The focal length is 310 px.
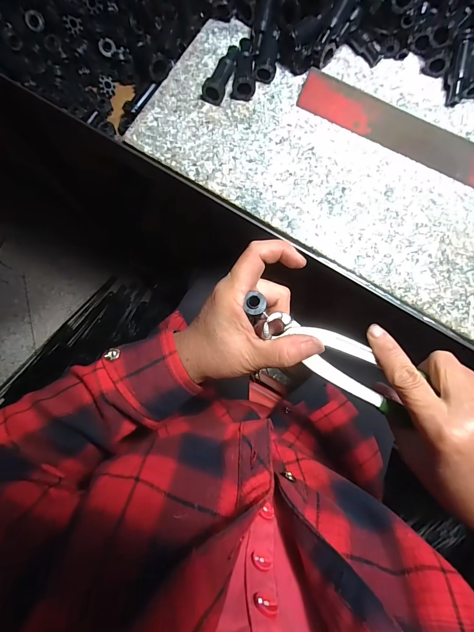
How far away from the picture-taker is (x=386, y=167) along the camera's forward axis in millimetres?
344

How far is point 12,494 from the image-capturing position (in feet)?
0.663

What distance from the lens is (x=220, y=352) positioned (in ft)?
0.763

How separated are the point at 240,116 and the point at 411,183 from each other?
20.1cm

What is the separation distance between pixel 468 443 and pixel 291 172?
287 mm

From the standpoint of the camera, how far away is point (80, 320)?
110.2cm

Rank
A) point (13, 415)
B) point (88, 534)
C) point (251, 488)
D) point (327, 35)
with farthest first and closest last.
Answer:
1. point (327, 35)
2. point (13, 415)
3. point (251, 488)
4. point (88, 534)

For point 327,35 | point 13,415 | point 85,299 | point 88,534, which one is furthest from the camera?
point 85,299

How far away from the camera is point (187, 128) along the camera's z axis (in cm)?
34.1

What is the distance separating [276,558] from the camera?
7.76 inches

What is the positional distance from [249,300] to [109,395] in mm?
135

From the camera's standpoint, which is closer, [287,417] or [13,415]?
[13,415]

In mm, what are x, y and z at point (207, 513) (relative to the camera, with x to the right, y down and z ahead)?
(-18, 125, 198)

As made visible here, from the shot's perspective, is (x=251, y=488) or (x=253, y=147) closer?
(x=251, y=488)

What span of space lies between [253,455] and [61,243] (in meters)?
1.162

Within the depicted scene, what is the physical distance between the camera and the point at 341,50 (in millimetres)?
367

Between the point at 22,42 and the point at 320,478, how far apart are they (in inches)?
21.34

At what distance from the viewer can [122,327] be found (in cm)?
104.8

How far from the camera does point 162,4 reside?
0.345m

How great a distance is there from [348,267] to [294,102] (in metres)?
0.198

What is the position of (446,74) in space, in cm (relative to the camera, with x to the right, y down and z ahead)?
(23.7, -27.3, 35.5)

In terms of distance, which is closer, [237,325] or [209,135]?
[237,325]

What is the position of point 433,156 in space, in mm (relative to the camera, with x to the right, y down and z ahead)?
(213, -173, 339)
